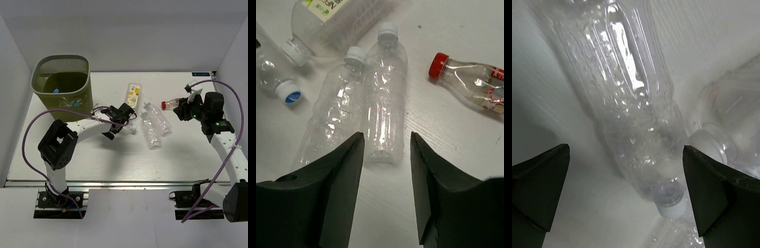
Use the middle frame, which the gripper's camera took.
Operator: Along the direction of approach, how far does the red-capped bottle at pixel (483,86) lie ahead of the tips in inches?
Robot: around 6.1 in
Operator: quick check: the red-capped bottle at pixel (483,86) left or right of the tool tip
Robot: right
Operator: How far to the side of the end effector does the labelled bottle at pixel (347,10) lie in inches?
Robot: left by 2.6 in
